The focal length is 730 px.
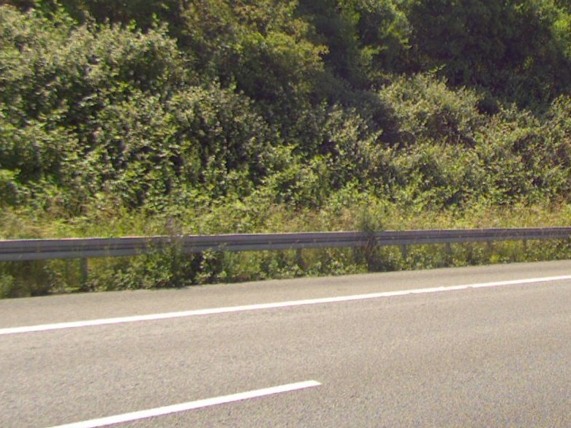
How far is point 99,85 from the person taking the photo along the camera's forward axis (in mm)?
18152

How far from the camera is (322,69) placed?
24.8 metres

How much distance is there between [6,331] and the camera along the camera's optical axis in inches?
338

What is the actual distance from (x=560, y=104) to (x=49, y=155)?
830 inches

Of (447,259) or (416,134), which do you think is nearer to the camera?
(447,259)

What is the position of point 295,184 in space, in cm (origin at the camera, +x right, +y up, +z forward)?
(27, 70, 1829)

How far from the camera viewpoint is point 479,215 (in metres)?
19.7

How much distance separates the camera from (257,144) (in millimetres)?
18706

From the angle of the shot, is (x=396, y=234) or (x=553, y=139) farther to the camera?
(x=553, y=139)

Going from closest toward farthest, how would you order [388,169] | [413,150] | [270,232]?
[270,232] → [388,169] → [413,150]

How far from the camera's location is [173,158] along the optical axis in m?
17.6

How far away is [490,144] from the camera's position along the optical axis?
23.0 meters

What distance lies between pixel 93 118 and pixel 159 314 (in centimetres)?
1005

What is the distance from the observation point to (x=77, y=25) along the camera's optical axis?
21.3 metres

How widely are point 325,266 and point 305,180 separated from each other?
345cm

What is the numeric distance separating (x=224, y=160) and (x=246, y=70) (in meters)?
3.30

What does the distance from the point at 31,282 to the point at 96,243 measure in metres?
1.09

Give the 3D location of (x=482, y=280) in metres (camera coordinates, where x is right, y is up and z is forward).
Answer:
(3.50, -1.16, 12.62)

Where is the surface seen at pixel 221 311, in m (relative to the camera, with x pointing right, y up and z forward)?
(-0.77, -1.20, 9.67)

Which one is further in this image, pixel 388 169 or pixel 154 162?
pixel 388 169

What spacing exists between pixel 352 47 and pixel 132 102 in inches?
421

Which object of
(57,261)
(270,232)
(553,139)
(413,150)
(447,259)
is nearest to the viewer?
(57,261)

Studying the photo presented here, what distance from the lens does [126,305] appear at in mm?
10343
